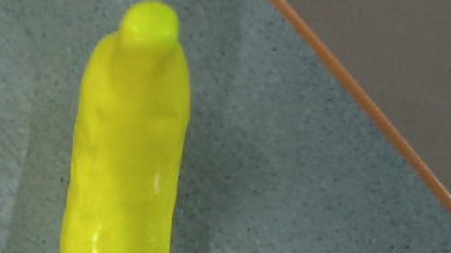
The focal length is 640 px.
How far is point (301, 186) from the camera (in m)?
0.230
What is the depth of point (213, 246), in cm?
23.0
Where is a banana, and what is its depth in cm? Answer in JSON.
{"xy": [132, 118], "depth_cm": 18.3}
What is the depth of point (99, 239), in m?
0.196
